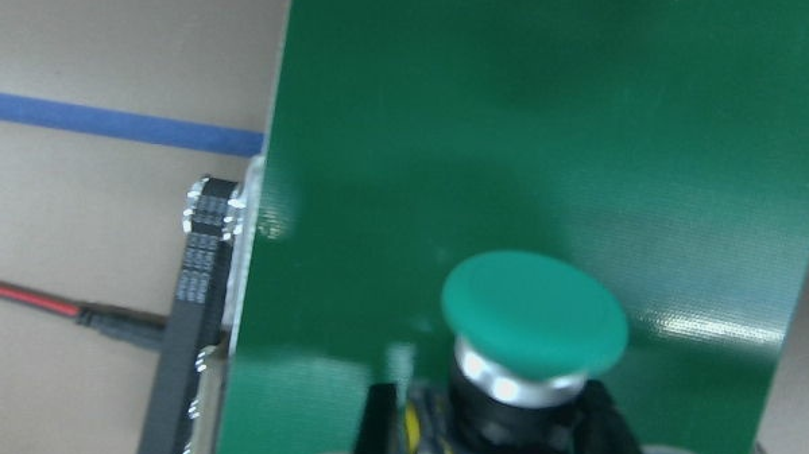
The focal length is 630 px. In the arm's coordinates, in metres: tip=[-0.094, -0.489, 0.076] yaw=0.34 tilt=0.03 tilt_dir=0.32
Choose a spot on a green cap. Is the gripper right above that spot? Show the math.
Green cap: pixel (535, 311)
Where the gripper would land: (483, 419)
Offset right in the image ~ 0.011 m
Offset up in the image ~ 0.031 m
Image right, in the arm's axes = (cos(yaw), sin(yaw)) = (cos(0.34), sin(0.34)) = (0.943, 0.333)
Image up, in the arm's axes = (-sin(yaw), cos(yaw)) = (-0.333, 0.943)
Move = offset right * image right + offset up * image up = 0.011 * (0.943, 0.333) + 0.031 * (-0.333, 0.943) = (0.000, 0.033) m
New position = tip + move = (-0.094, -0.489) + (0.000, 0.033) = (-0.094, -0.456) m
Distance to move = sqrt(0.000**2 + 0.033**2) = 0.033 m
Lined up (within 0.02 m)? 0.033 >= 0.02, so no
